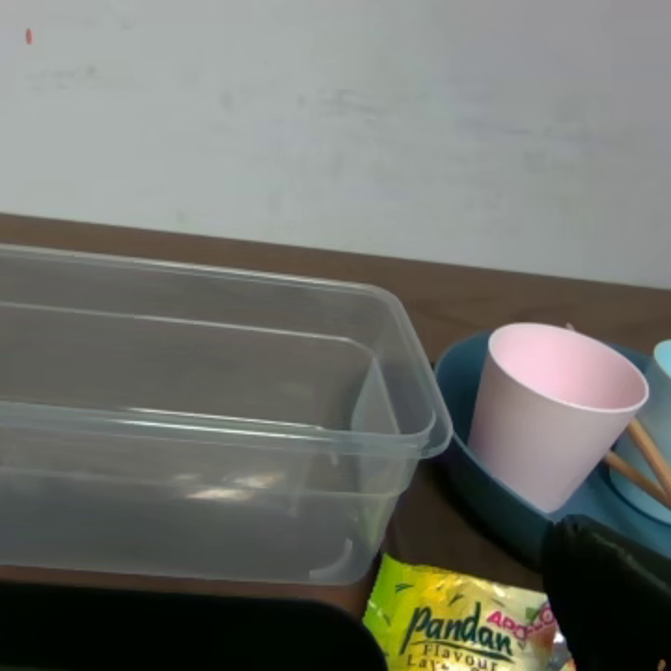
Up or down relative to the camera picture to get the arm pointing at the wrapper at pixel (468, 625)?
down
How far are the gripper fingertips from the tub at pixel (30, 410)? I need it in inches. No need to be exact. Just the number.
6
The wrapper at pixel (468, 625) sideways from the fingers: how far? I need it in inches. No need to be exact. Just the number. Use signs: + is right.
3
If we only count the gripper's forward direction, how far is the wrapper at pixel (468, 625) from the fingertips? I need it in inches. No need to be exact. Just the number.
4
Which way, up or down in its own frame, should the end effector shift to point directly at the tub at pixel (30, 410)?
down
